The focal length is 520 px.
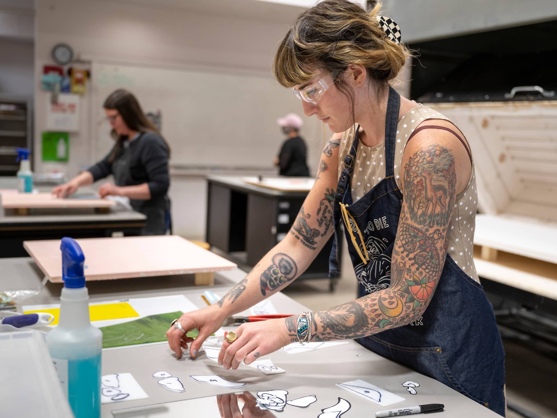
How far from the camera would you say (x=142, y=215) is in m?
2.97

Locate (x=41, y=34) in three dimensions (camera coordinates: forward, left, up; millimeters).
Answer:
(5966, 2707, 1991)

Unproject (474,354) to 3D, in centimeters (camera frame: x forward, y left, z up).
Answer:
(110, -41, -31)

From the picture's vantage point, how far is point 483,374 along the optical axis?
3.62 feet

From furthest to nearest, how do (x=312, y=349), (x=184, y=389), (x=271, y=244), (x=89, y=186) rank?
(x=89, y=186) → (x=271, y=244) → (x=312, y=349) → (x=184, y=389)

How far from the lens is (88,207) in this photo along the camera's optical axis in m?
3.04

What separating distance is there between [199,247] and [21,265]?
1.96 ft

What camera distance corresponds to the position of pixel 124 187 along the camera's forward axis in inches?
131

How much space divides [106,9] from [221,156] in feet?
7.46

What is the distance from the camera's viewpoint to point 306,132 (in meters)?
7.60

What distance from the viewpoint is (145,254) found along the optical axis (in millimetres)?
1763

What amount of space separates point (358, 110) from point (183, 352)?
2.12ft

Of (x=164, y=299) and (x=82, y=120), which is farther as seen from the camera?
(x=82, y=120)

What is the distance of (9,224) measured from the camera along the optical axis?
102 inches

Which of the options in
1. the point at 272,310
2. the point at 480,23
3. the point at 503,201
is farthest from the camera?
the point at 503,201

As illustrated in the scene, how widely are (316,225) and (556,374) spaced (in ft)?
8.20

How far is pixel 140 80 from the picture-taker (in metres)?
6.49

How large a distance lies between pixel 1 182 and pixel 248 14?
3778mm

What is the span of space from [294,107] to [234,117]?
91 centimetres

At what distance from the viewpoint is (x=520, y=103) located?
97.9 inches

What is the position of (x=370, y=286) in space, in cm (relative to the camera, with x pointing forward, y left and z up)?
(120, -21, -18)

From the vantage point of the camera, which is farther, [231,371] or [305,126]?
[305,126]

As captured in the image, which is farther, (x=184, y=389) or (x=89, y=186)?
(x=89, y=186)
